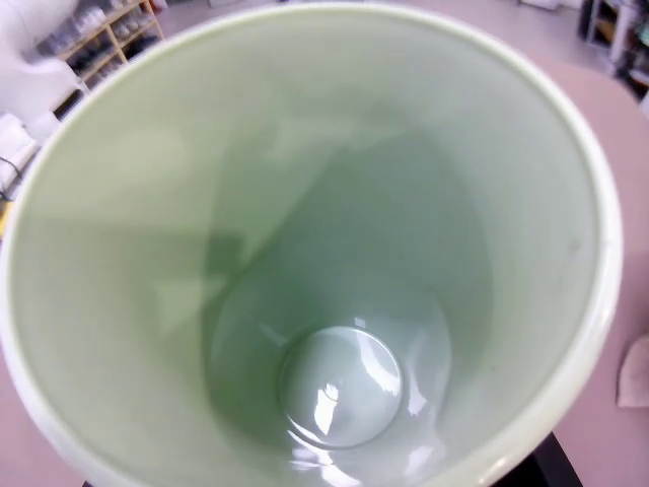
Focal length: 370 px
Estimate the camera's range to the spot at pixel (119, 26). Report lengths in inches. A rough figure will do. roughly 85 inches
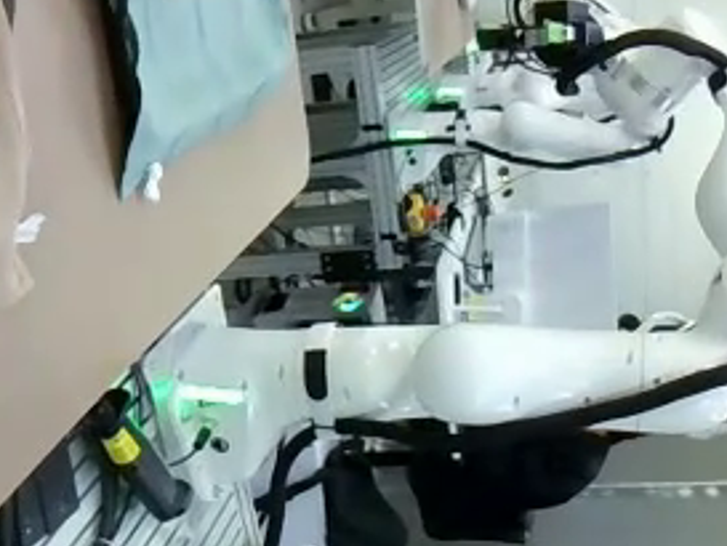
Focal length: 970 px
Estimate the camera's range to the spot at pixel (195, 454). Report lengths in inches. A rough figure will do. roughly 47 inches
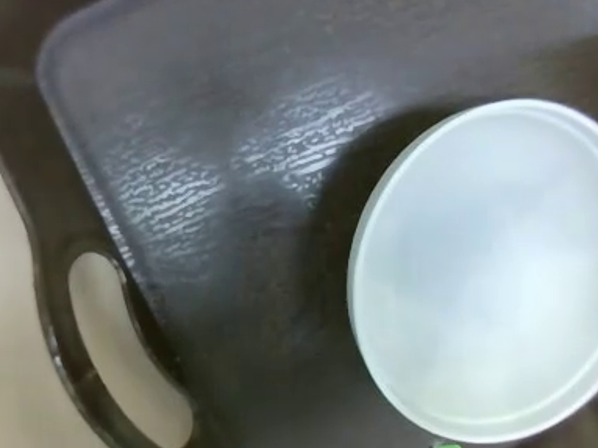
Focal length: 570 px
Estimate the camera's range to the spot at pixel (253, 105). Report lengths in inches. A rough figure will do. roughly 8 inches
